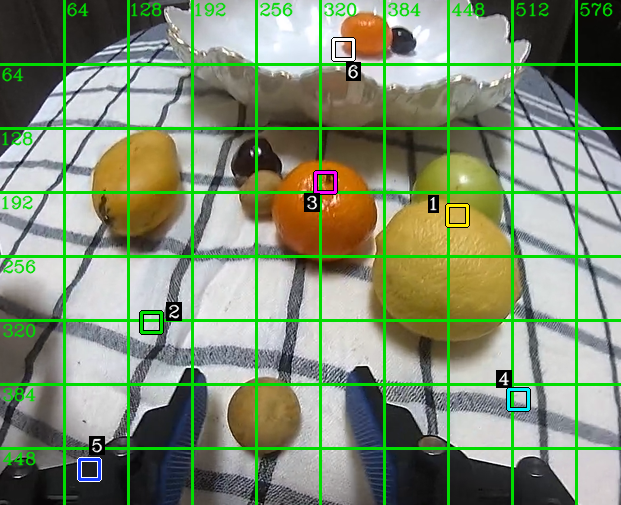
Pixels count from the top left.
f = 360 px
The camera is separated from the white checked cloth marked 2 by 14.8 cm.
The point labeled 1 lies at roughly 12.6 cm from the camera.
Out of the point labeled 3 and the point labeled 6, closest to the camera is the point labeled 3.
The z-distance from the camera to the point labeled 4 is 13.5 cm.
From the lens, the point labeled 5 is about 5.9 cm away.
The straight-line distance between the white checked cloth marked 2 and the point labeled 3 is 9.8 cm.
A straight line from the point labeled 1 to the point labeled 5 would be 13.7 cm long.
